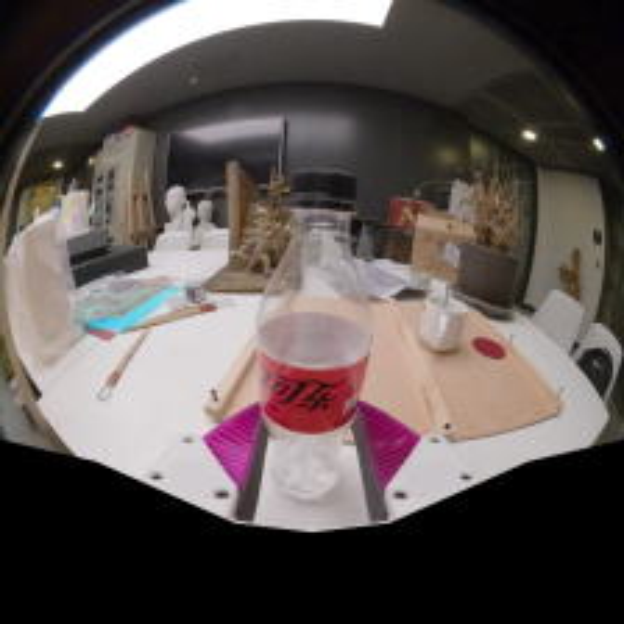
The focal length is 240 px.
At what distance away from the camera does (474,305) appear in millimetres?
611

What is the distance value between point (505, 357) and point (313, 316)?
1.686 ft

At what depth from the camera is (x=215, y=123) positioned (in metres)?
1.978

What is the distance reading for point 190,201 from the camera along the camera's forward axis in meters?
2.445

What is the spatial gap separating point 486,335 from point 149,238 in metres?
3.316

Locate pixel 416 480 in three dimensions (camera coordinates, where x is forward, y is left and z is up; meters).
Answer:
(0.067, -0.038, -0.062)

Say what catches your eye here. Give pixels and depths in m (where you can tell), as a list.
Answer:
- clear plastic bottle [310,349]
- pale wooden board [480,371]: 0.351 m
- long ceiling light [215,18]
- glass [441,313]
- pale blue sheet [137,313]: 0.460 m
- red label [307,399]: 0.100 m

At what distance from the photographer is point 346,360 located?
9.6 cm

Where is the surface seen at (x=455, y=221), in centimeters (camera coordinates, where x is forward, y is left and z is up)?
(87.2, -61.5, 38.7)

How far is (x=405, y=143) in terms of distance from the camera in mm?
2155

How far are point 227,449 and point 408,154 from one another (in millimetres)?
3034

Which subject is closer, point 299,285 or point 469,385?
point 299,285

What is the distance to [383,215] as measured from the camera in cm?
250.5

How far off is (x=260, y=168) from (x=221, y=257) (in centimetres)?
169.6

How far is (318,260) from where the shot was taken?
3.65 inches

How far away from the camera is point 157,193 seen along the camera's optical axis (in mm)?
2354

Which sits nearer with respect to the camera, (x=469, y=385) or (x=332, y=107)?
(x=469, y=385)

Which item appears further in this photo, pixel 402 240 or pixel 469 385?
pixel 402 240
